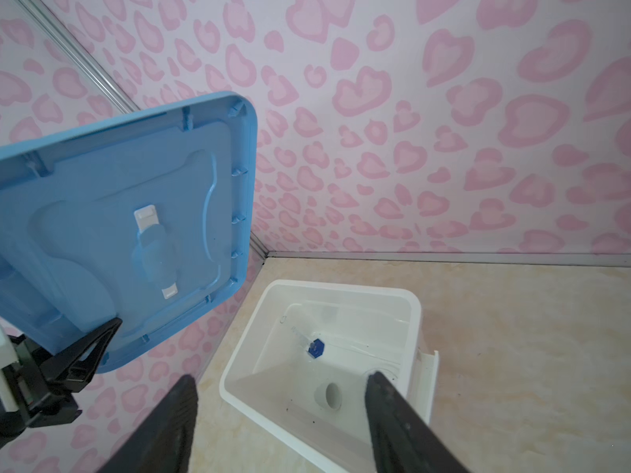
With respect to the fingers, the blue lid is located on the left.
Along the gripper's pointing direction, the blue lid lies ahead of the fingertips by 15 cm.
